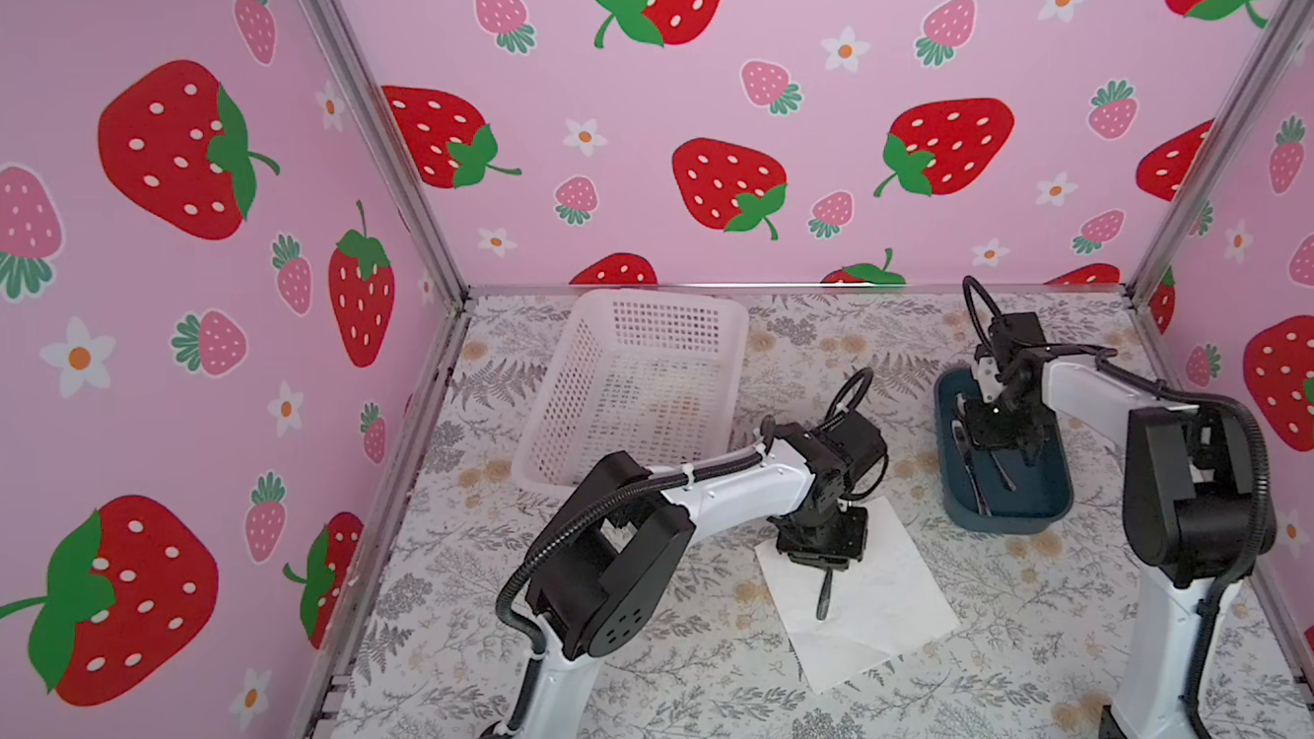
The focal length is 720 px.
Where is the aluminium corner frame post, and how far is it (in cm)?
(448, 238), 119.4 cm
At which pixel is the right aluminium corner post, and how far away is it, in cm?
(1239, 151), 103.6 cm
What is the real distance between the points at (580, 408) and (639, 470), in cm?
52.8
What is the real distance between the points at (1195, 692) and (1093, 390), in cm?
26.9
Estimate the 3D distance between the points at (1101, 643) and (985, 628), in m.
0.137
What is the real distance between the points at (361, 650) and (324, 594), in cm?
10.4
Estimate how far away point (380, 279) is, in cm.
105.6
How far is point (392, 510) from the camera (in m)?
1.018
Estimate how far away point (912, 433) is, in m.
1.062
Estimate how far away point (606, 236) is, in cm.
120.1
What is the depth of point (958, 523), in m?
0.955
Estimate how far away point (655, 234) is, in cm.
119.5
